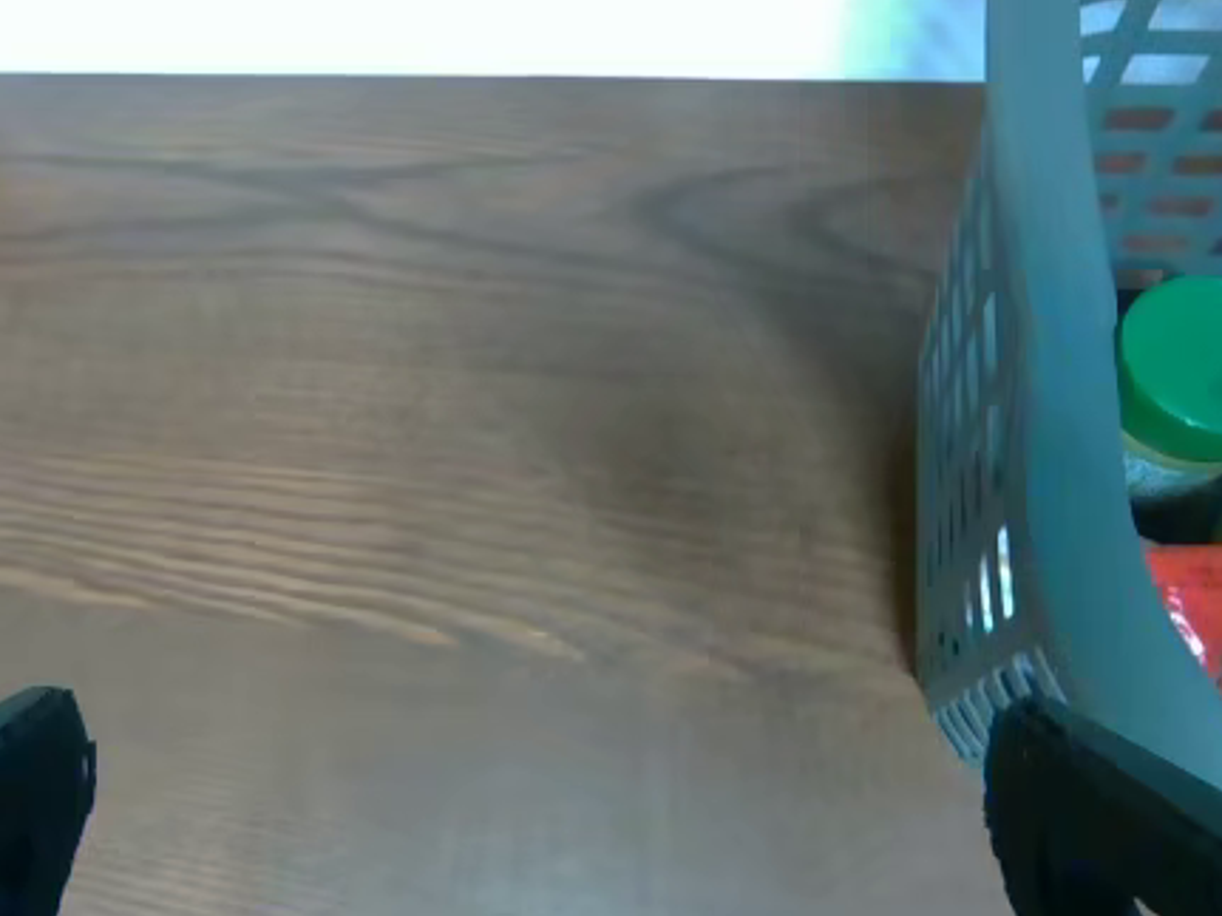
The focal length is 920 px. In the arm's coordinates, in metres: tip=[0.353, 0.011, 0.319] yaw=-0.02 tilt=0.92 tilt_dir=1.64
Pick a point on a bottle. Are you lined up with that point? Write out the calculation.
Bottle: at (1217, 355)
Spot straight below the gripper: (614, 838)
Error right in the picture ≈ 0.225 m
Error up in the picture ≈ 0.157 m
Picture right, in the arm's axes = (cos(yaw), sin(yaw)) = (cos(-0.02), sin(-0.02)) = (1.000, -0.020)
Picture up, in the arm's axes = (-sin(yaw), cos(yaw)) = (0.020, 1.000)
Move = error right × picture right + error up × picture up = 0.225 × (1.000, -0.020) + 0.157 × (0.020, 1.000) = (0.228, 0.152) m
New position = tip + move = (0.353, 0.011) + (0.228, 0.152) = (0.581, 0.163) m
Length of the move = √(0.228² + 0.152²) = 0.274 m
Lined up (within 0.02 m)? 0.274 ≥ 0.02, so no
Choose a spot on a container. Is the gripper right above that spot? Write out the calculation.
Container: at (1197, 143)
Spot straight below the gripper: (614, 838)
Error right in the picture ≈ 0.228 m
Error up in the picture ≈ 0.234 m
Picture right, in the arm's axes = (cos(yaw), sin(yaw)) = (cos(-0.02), sin(-0.02)) = (1.000, -0.020)
Picture up, in the arm's axes = (-sin(yaw), cos(yaw)) = (0.020, 1.000)
Move = error right × picture right + error up × picture up = 0.228 × (1.000, -0.020) + 0.234 × (0.020, 1.000) = (0.233, 0.229) m
New position = tip + move = (0.353, 0.011) + (0.233, 0.229) = (0.586, 0.240) m
Length of the move = √(0.233² + 0.229²) = 0.327 m
Lined up (within 0.02 m)? 0.327 ≥ 0.02, so no
